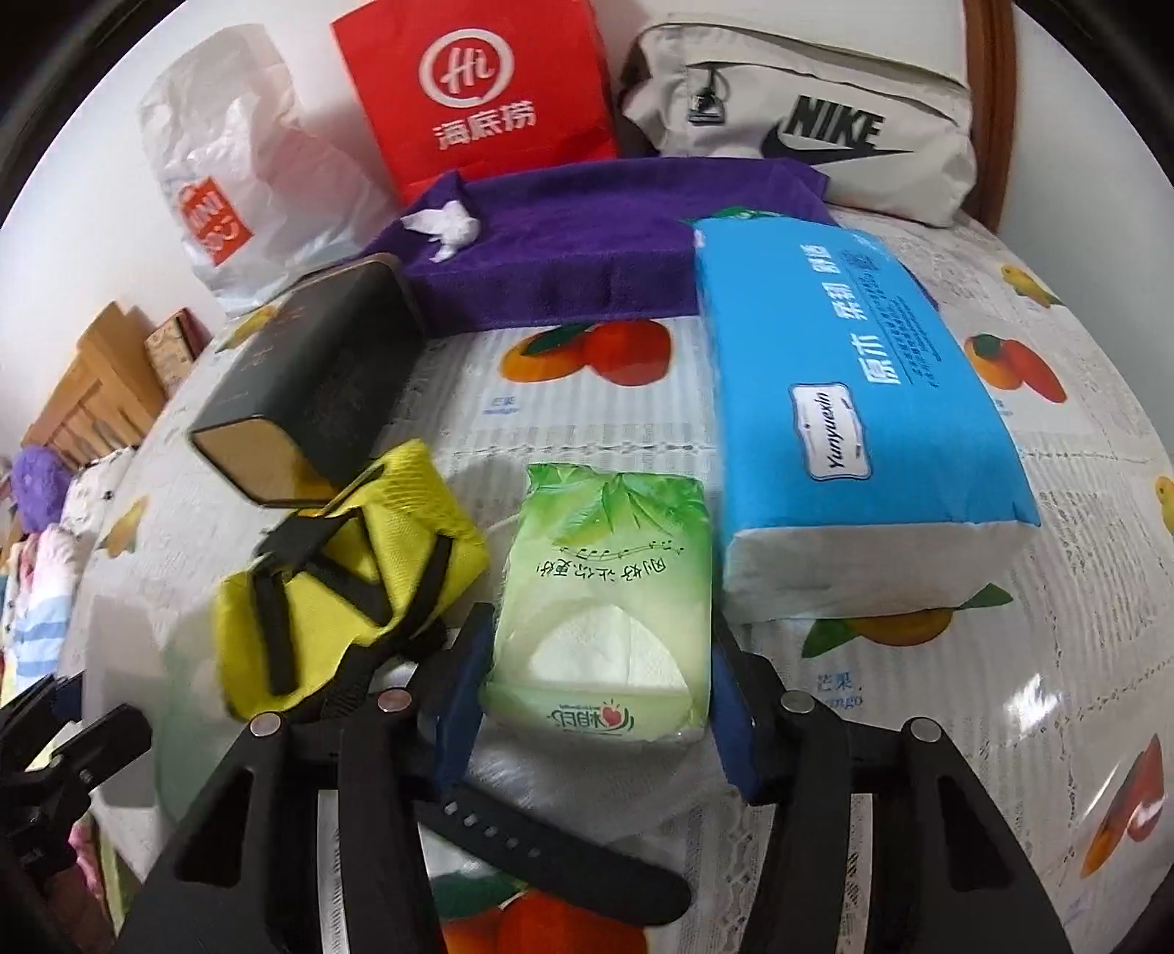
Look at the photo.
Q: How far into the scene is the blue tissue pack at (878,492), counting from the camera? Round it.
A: 8 cm.
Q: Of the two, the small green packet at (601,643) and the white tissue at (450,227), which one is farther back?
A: The white tissue is the more distant one.
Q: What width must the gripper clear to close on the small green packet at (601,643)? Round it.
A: Looks like 5 cm.
